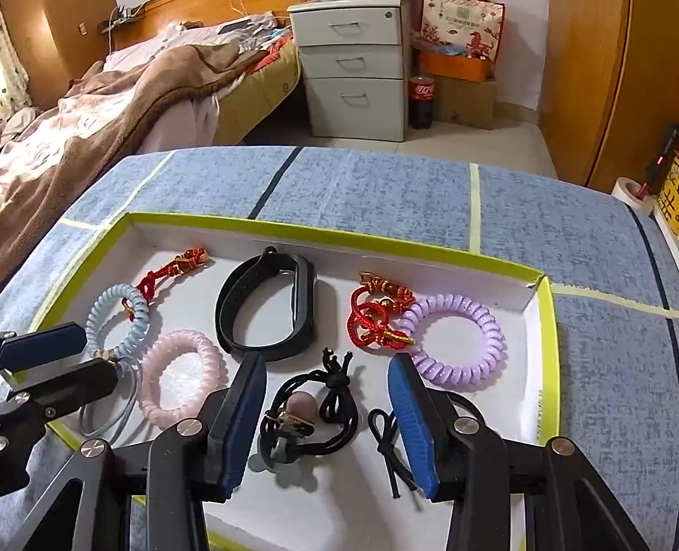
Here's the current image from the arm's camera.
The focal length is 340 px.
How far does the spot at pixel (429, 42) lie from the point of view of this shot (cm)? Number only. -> 111.6
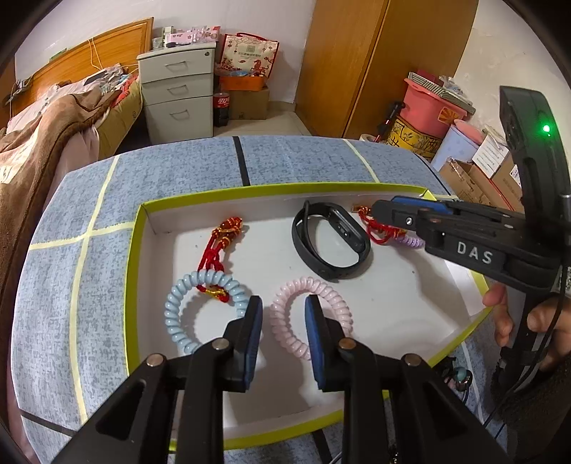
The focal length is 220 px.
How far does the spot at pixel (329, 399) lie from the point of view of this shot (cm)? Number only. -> 10.8
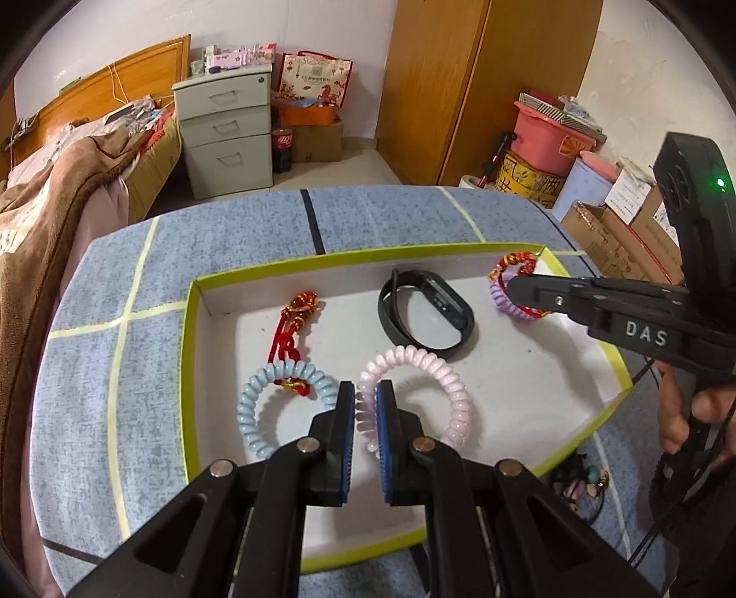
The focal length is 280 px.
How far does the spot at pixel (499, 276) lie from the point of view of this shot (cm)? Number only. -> 17.7
